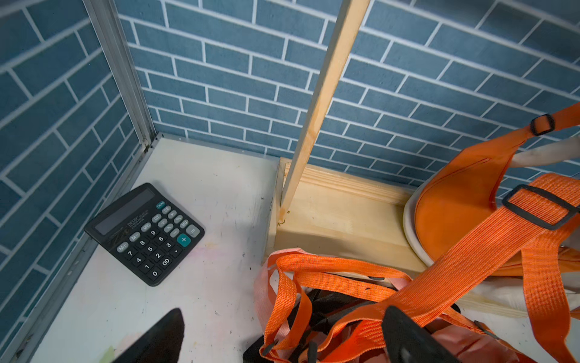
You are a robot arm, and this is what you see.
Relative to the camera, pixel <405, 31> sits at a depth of 14.0 inches.
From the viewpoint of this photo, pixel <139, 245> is 13.1 inches away.
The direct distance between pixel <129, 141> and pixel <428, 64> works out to 25.7 inches.
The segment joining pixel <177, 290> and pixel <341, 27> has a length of 15.4 inches.
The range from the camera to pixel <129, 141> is 18.7 inches.
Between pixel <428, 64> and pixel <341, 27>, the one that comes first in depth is pixel <341, 27>.
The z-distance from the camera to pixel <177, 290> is 12.8 inches.
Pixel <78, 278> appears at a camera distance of 12.1 inches.
